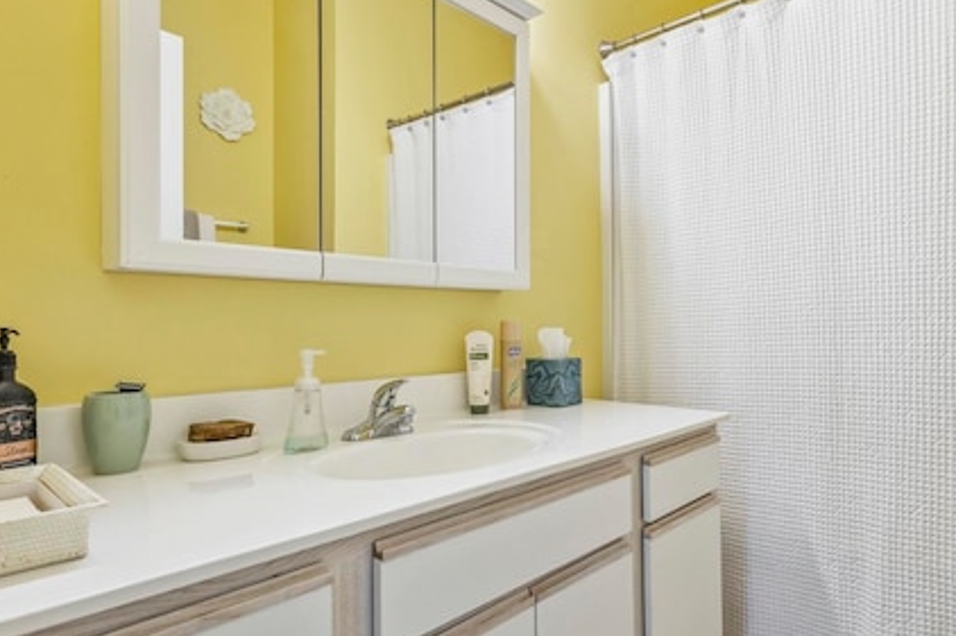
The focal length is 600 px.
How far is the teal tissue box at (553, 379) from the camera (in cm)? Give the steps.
Endpoints: (524, 382), (582, 382)
Real span ≈ 15.2 cm
Span in pixels = 582 - 524 = 58 px
Depth = focal length × real span / span in pixels = 600 × 15.2 / 58 = 157.2 cm
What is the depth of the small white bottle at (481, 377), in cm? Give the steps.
Endpoints: (479, 329), (479, 414)
Real span ≈ 20.5 cm
Span in pixels = 414 - 329 = 85 px
Depth = focal length × real span / span in pixels = 600 × 20.5 / 85 = 144.7 cm
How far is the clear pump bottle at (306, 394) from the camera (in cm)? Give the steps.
Endpoints: (306, 348), (306, 452)
Real span ≈ 18.8 cm
Span in pixels = 452 - 348 = 104 px
Depth = focal length × real span / span in pixels = 600 × 18.8 / 104 = 108.5 cm
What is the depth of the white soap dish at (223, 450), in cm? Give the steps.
Endpoints: (177, 451), (260, 447)
Real span ≈ 13.7 cm
Span in pixels = √((260 - 177)² + (451 - 447)²) = 83 px
Depth = focal length × real span / span in pixels = 600 × 13.7 / 83 = 99.0 cm
